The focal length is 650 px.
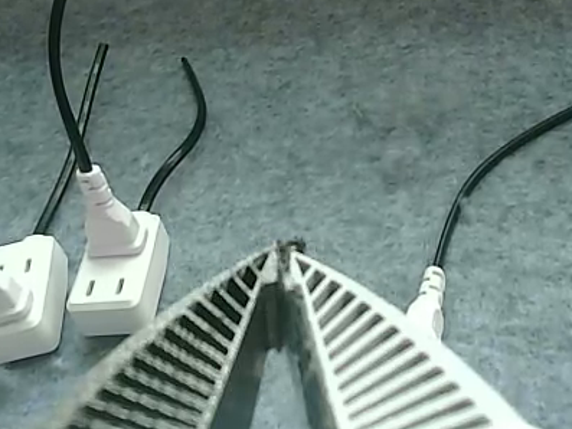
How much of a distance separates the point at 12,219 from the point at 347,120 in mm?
169

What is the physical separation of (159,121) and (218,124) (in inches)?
1.36

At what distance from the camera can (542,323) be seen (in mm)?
229

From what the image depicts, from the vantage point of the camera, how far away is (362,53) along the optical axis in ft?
1.147

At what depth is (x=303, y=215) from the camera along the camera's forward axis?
28.3 cm

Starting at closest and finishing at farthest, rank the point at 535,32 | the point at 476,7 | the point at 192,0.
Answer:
1. the point at 535,32
2. the point at 476,7
3. the point at 192,0

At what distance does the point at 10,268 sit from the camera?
26.8 centimetres

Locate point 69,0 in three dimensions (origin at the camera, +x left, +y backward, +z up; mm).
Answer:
(152, -453, 151)

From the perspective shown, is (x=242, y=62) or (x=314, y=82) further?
(x=242, y=62)

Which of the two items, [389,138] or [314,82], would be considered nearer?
[389,138]

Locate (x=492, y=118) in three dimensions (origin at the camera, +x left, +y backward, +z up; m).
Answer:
(-0.096, -0.299, 0.045)

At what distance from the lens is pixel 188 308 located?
0.360 ft

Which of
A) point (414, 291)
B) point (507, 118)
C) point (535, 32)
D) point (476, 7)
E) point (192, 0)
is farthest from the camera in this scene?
point (192, 0)

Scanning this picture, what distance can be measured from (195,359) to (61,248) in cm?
20.1

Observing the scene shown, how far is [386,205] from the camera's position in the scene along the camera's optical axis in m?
0.278

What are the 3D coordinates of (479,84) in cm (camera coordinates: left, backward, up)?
(-9.6, -31.7, 6.5)

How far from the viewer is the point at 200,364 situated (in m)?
0.099

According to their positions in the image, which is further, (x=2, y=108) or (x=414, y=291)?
(x=2, y=108)

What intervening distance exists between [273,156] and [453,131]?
8.6cm

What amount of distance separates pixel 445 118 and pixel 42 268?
0.190 m

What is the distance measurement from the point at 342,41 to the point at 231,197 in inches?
4.89

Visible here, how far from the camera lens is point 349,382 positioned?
9.7 cm

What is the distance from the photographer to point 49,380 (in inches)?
10.00
